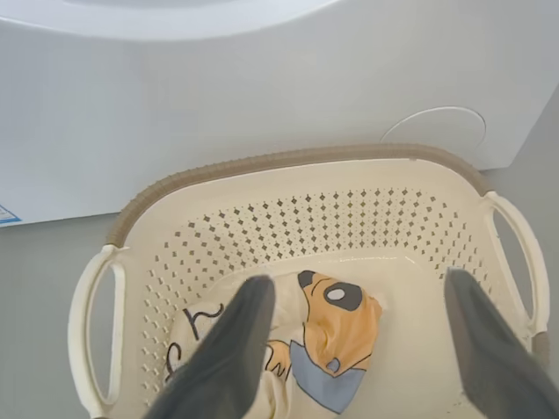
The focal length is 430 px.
Out of pixel x=194, y=240 and pixel x=425, y=89, the one further from the camera is pixel x=194, y=240.
Straight-line distance, pixel x=194, y=240 to the basket located at x=302, y=165: 11.2 centimetres.
The depth of pixel x=298, y=168 is 34.0 centimetres.
